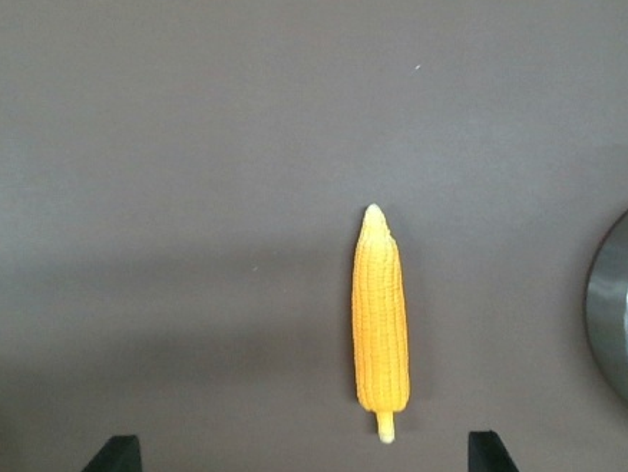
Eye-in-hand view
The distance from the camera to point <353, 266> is 507 mm.
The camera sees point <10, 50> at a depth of 518 mm.
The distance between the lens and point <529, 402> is 502 mm.
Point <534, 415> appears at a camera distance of 502 mm.
